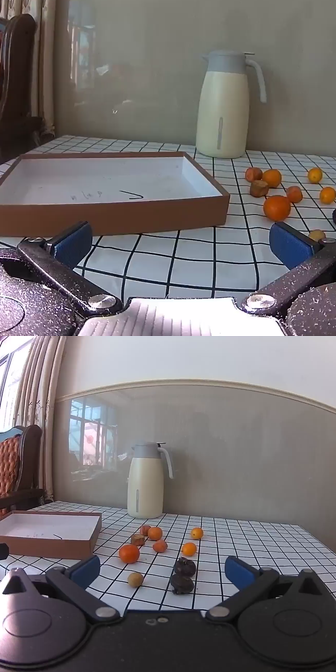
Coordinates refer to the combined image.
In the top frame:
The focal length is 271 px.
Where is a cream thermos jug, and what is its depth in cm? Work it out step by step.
Pixel: (223, 106)
Opposite edges: (225, 158), (239, 51)
Size in the image = √((239 − 225)² + (158 − 51)²) = 108 px
Actual size ≈ 27.0 cm
Distance = focal length × actual size / size in the image = 271 × 27.0 / 108 = 67.8 cm
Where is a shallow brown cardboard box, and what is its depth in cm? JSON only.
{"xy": [106, 219], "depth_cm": 31.9}
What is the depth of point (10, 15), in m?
0.685
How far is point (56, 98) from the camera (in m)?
0.831
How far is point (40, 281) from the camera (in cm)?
7.1
